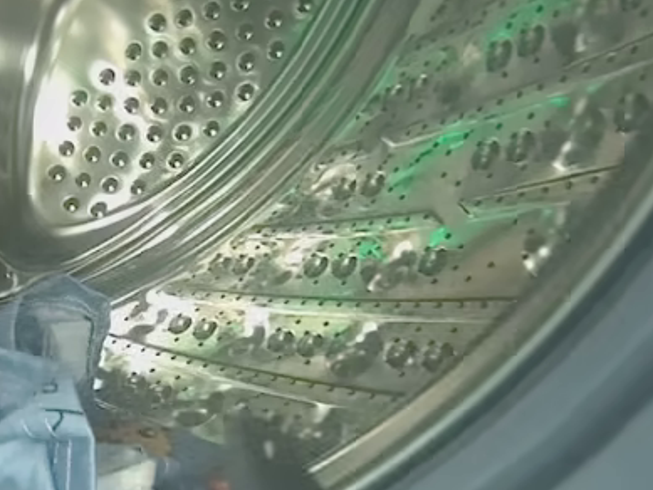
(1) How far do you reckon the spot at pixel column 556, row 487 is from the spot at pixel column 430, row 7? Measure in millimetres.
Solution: The 3D distance between the spot at pixel column 556, row 487 and the spot at pixel column 430, row 7 comes to 294 millimeters.
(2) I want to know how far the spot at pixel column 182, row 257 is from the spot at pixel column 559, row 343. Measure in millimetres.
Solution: Measured in 3D, the distance from the spot at pixel column 182, row 257 to the spot at pixel column 559, row 343 is 289 millimeters.
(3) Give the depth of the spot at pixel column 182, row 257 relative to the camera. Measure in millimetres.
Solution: The image puts the spot at pixel column 182, row 257 at a depth of 463 millimeters.
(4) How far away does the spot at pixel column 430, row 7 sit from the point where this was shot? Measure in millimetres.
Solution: The camera is separated from the spot at pixel column 430, row 7 by 432 millimeters.
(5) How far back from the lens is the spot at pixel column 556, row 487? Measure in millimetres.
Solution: In camera coordinates, the spot at pixel column 556, row 487 has a depth of 186 millimeters.
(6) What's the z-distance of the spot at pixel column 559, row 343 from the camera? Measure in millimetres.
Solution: From the viewpoint of this photo, the spot at pixel column 559, row 343 is 205 millimeters away.
